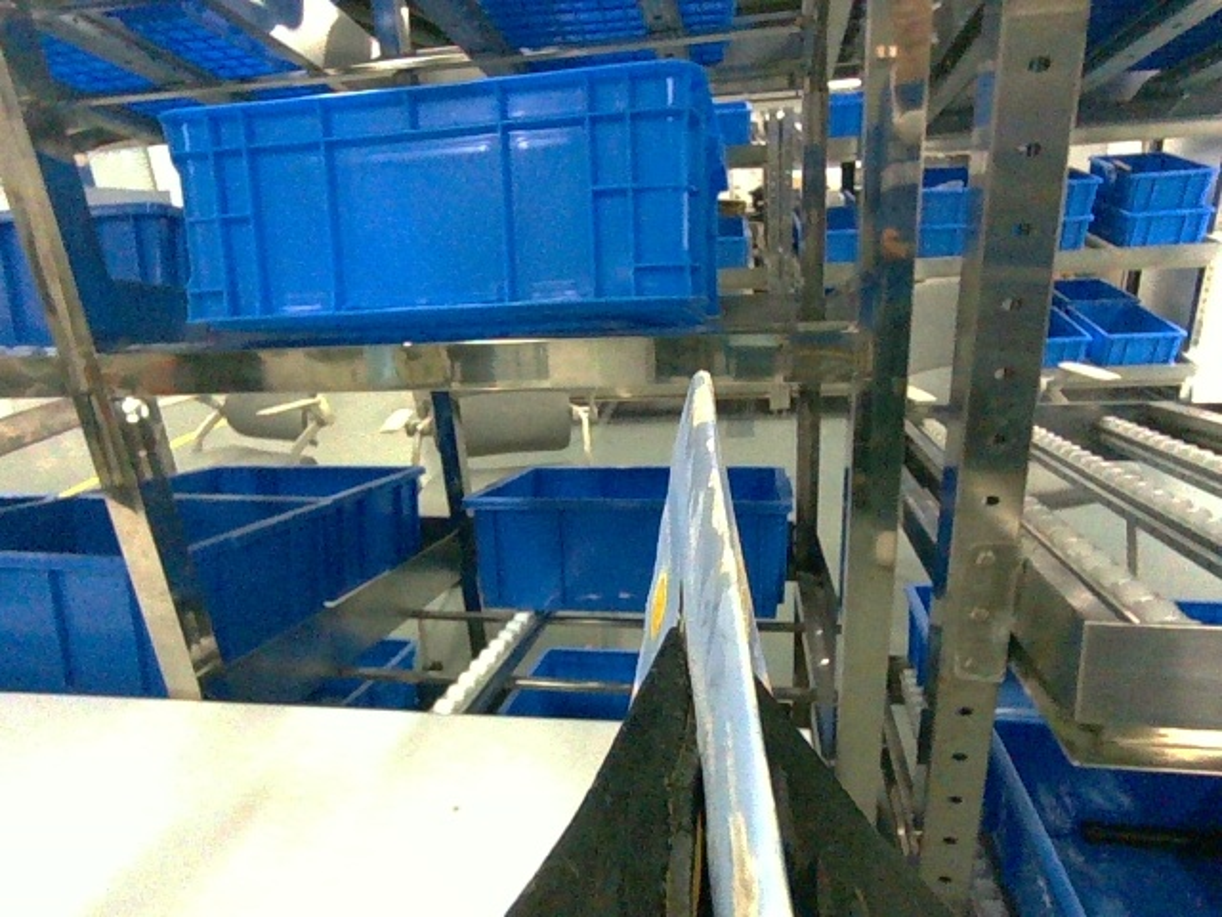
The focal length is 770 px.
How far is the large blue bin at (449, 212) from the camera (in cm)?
55.6
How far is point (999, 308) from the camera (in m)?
0.54
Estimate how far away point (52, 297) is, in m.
0.62
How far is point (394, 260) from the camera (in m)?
0.58
